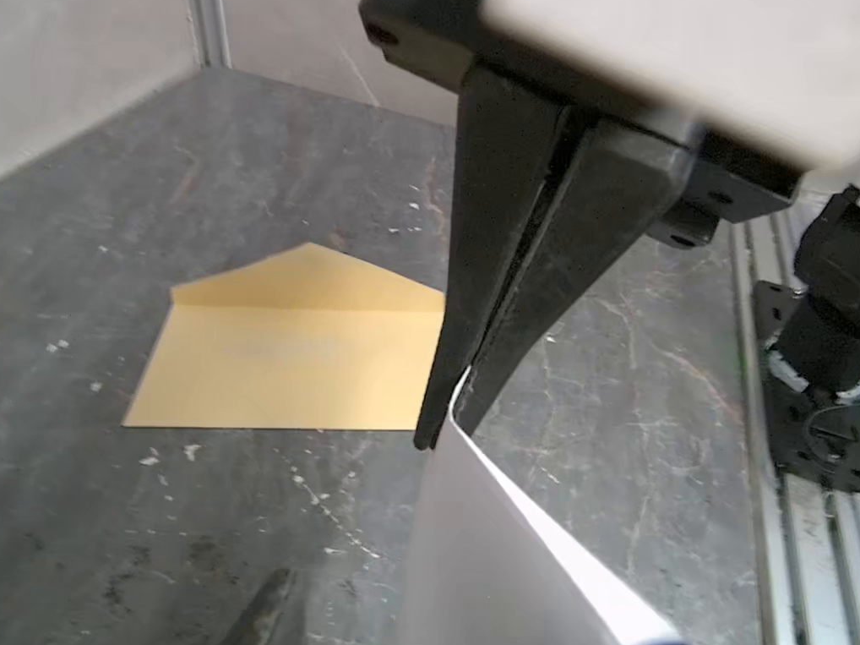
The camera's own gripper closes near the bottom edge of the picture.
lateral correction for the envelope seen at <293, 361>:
Left.
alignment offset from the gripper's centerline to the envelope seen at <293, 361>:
102 mm to the left and 155 mm down.
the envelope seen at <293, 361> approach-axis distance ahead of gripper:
295 mm.
